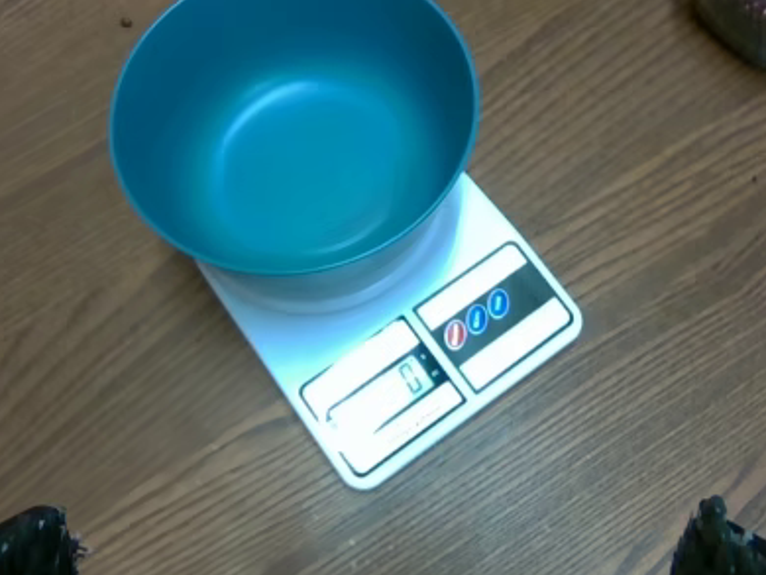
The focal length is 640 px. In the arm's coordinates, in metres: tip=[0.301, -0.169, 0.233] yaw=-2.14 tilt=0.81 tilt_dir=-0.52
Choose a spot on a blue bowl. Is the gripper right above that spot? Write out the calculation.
Blue bowl: pixel (295, 103)
Where the gripper would land: (403, 549)
Error right in the image ≈ -0.059 m
Error up in the image ≈ 0.234 m
Image right, in the arm's axes = (cos(yaw), sin(yaw)) = (cos(-2.14), sin(-2.14)) = (-0.539, -0.842)
Image up, in the arm's axes = (-sin(yaw), cos(yaw)) = (0.842, -0.539)
Move = error right * image right + error up * image up = -0.059 * (-0.539, -0.842) + 0.234 * (0.842, -0.539) = (0.229, -0.076) m
New position = tip + move = (0.301, -0.169) + (0.229, -0.076) = (0.530, -0.245) m
Distance to move = sqrt(0.229^2 + (-0.076)^2) = 0.241 m
Lined up (within 0.02 m)? 0.241 >= 0.02, so no
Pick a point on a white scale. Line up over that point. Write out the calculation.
White scale: pixel (391, 356)
Where the gripper would land: (403, 549)
Error right in the image ≈ -0.005 m
Error up in the image ≈ 0.095 m
Image right, in the arm's axes = (cos(yaw), sin(yaw)) = (cos(-2.14), sin(-2.14)) = (-0.539, -0.842)
Image up, in the arm's axes = (-sin(yaw), cos(yaw)) = (0.842, -0.539)
Move = error right * image right + error up * image up = -0.005 * (-0.539, -0.842) + 0.095 * (0.842, -0.539) = (0.083, -0.047) m
New position = tip + move = (0.301, -0.169) + (0.083, -0.047) = (0.384, -0.216) m
Distance to move = sqrt(0.083^2 + (-0.047)^2) = 0.095 m
Lined up already (within 0.02 m)? 0.095 >= 0.02, so no
